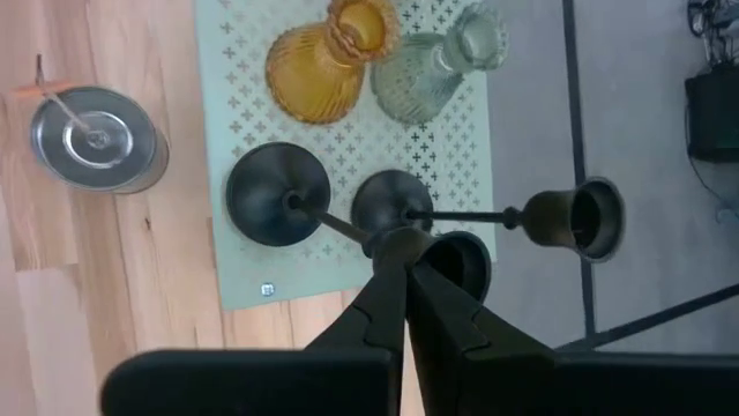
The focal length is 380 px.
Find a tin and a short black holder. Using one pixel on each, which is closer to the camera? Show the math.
Tin: pixel (109, 160), depth ≈ 27.0 cm
Short black holder: pixel (568, 218), depth ≈ 14.0 cm
Comparison: 14.0 < 27.0
Answer: short black holder
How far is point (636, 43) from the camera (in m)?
1.874
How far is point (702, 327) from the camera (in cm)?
208.1
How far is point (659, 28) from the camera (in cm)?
194.6
